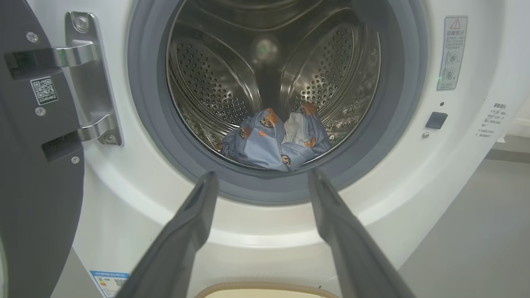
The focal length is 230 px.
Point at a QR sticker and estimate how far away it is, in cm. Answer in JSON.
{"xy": [44, 90], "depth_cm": 16.6}
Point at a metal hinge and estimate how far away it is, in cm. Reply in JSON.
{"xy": [91, 76], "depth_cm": 20.4}
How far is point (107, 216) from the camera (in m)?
0.295
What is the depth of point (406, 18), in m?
0.206
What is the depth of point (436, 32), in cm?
21.8
